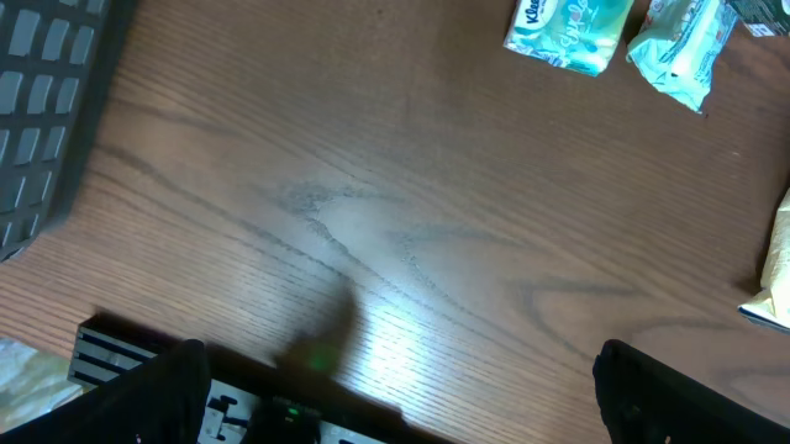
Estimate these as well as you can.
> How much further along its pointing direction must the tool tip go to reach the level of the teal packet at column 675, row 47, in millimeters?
Approx. 211 mm
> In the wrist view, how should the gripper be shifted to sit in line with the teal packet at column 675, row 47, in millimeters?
Right by 182 mm, up by 61 mm
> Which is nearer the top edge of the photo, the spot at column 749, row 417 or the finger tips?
The finger tips
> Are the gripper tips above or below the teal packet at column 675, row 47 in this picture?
Below
